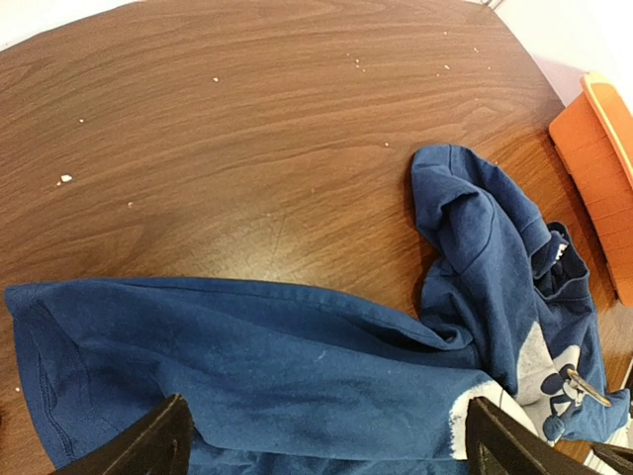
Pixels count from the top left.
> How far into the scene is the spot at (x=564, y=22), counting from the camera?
Its depth is about 44.2 centimeters.
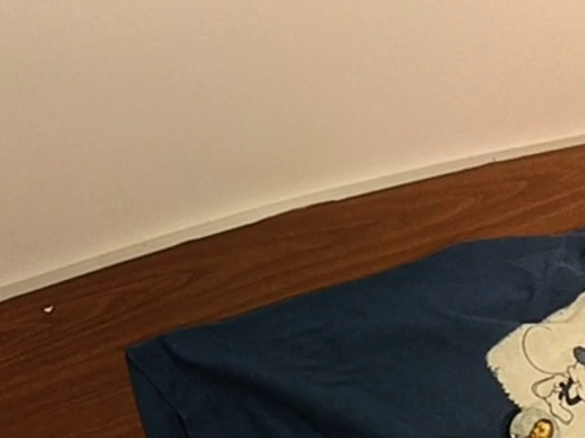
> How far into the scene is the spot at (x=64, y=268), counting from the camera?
Its depth is about 50.5 centimeters.
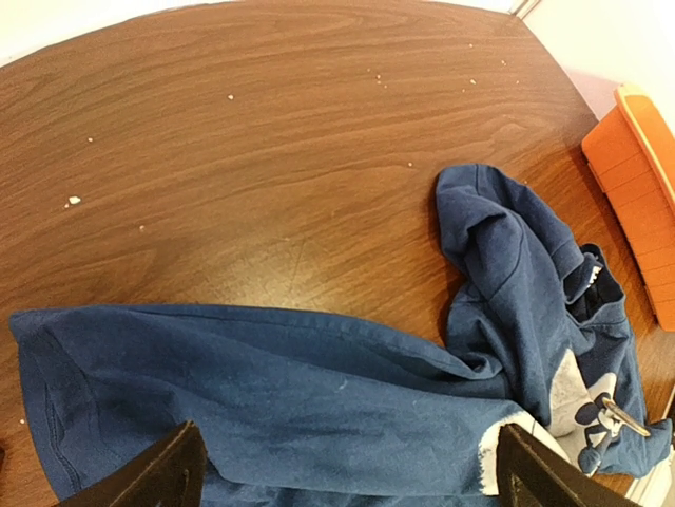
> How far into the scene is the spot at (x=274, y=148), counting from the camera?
Its depth is about 24.4 centimeters.
